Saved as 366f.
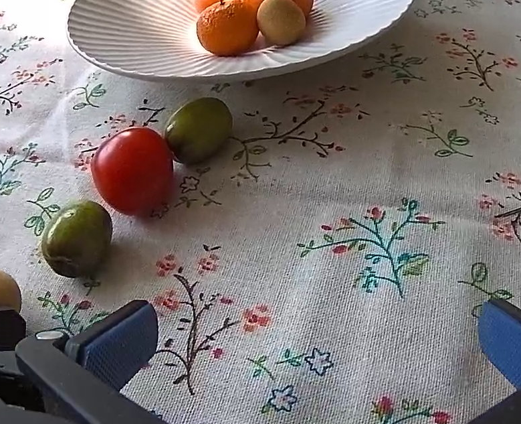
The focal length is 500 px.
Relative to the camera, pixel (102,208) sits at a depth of 202mm.
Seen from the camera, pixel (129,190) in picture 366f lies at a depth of 204mm.
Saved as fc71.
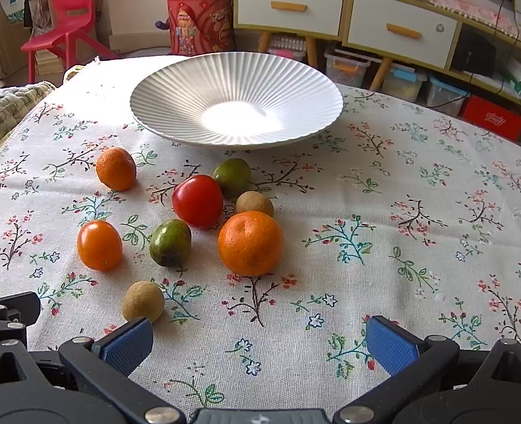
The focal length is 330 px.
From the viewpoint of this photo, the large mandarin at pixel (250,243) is 191mm away.
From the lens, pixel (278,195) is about 260mm away.
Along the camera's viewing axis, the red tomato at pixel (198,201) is 224mm out.
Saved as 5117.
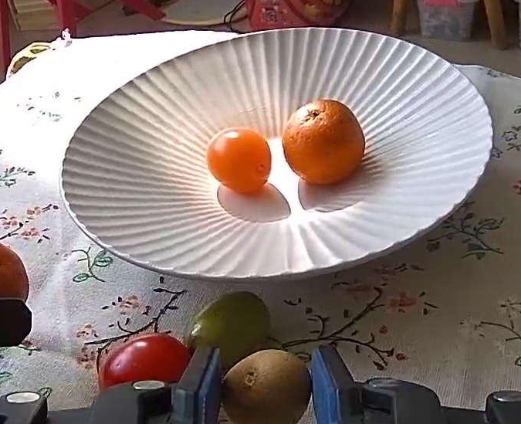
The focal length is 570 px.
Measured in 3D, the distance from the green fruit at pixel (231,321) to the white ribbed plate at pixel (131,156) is 124mm.
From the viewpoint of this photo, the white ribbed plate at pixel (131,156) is 295mm away.
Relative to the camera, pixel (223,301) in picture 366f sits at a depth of 186mm.
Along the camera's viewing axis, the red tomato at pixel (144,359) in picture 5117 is 190mm out.
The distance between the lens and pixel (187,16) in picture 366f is 311mm.
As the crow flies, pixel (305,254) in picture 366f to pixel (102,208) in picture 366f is 86mm.
